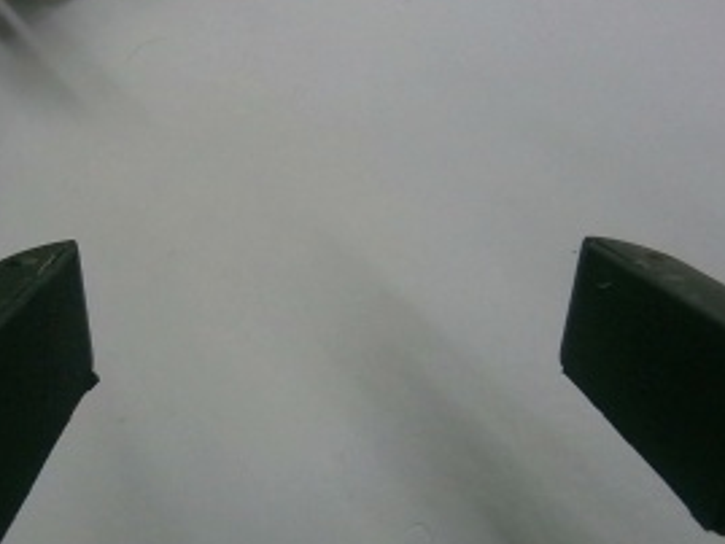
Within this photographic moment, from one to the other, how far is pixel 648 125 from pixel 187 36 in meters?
0.199

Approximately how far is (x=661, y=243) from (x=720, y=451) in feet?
0.348

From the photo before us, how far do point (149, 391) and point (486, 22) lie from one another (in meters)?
0.185

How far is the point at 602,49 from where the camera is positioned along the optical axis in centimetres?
21.5

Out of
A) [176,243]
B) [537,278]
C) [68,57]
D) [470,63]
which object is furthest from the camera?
[68,57]

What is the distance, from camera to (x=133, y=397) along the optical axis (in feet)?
0.573

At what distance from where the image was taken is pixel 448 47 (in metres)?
0.232

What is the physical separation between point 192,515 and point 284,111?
15.2 cm

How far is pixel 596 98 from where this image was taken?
0.670 feet

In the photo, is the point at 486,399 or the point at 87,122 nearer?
the point at 486,399

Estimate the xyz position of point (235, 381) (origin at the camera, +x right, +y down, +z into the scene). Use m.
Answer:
(-0.038, 0.033, 0.172)

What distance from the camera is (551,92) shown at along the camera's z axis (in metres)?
0.209

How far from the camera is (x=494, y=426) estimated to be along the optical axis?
0.153 m

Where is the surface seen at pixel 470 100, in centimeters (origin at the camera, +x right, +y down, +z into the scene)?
(3.7, -6.0, 21.4)

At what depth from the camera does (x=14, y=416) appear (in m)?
0.070

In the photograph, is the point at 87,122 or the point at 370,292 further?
the point at 87,122

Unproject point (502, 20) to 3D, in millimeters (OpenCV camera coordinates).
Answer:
(53, -96, 234)

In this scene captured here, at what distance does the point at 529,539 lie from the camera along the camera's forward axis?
13.7 centimetres

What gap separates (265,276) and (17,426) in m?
0.121

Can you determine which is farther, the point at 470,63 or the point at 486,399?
the point at 470,63

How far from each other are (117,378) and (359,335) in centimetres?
7.9

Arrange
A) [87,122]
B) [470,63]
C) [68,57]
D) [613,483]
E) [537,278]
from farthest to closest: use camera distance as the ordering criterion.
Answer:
[68,57], [87,122], [470,63], [537,278], [613,483]

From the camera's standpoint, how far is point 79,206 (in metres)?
0.225
